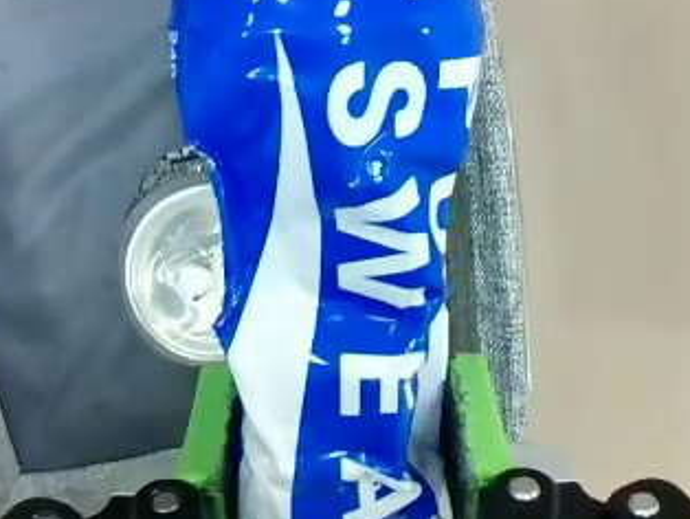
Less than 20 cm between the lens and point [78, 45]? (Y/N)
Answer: N
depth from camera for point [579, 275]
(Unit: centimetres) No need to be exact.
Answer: It's about 36 cm away.
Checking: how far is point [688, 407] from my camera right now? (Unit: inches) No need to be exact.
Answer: 15 in, roughly.
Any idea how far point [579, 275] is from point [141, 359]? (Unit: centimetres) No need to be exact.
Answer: Somewhere around 20 cm.
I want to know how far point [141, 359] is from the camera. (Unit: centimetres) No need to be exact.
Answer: I'd estimate 31 cm.
